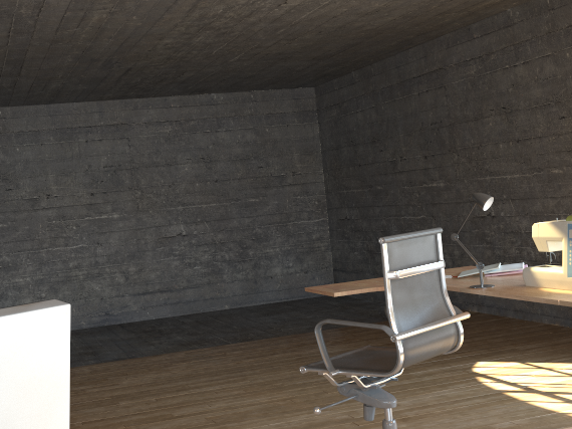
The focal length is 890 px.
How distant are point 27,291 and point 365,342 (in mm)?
4492

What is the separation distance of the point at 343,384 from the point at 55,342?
301 centimetres

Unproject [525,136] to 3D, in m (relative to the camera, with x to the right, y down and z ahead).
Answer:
(1.89, -0.63, 7.17)

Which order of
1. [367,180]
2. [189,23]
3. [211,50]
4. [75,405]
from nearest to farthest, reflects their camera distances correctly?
[75,405]
[189,23]
[211,50]
[367,180]

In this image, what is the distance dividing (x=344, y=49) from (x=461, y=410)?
4413mm

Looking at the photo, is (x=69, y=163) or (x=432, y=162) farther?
(x=69, y=163)

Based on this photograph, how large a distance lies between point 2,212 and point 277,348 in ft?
13.8

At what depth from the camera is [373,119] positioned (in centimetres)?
963

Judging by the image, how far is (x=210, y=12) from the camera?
19.8 feet

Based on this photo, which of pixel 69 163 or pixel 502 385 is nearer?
pixel 502 385

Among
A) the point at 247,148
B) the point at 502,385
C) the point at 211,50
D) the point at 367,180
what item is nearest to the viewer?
the point at 502,385

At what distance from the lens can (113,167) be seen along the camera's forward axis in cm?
1020

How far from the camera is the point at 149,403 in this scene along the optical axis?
5553mm

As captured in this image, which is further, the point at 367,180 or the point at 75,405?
the point at 367,180

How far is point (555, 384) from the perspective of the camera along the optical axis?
16.9 feet

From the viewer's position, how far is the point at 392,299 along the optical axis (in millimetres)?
3560

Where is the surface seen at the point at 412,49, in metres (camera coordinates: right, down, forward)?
(1.23, -1.60, 8.68)

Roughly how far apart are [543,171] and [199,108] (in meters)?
4.76

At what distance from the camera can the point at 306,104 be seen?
11.0 meters

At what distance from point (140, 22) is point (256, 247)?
16.5 feet

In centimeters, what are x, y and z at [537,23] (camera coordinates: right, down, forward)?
(191, -146, 688)

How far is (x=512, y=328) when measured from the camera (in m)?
7.13

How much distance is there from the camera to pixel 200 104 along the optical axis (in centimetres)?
1056
